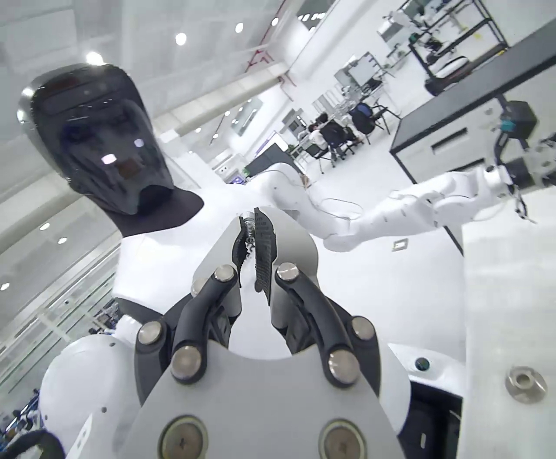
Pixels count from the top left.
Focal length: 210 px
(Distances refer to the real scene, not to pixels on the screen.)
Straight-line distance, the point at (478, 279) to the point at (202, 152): 632.9 cm.
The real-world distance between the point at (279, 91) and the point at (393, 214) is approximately 621.7 cm.
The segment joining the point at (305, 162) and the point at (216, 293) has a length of 479.0 cm.
